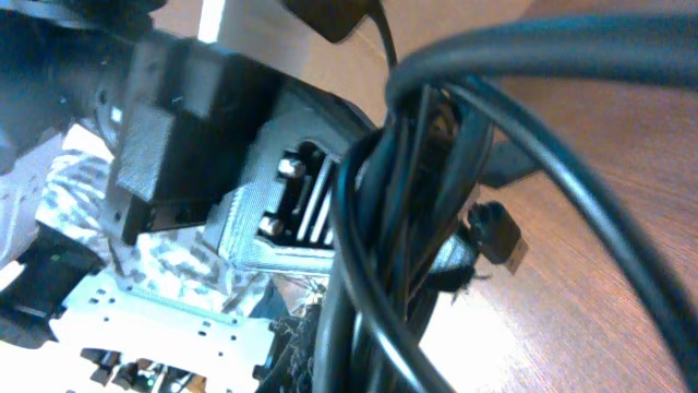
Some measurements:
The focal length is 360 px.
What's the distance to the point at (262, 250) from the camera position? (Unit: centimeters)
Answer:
That's 11.7 centimeters.
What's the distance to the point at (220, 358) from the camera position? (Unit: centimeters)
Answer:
That's 32.7 centimeters.
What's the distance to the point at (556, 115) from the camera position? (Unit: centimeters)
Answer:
That's 49.1 centimeters.
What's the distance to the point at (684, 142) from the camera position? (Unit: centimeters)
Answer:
That's 32.6 centimeters.
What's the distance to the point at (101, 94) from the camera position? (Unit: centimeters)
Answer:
That's 14.3 centimeters.
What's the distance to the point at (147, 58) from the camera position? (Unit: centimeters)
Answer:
That's 9.6 centimeters.
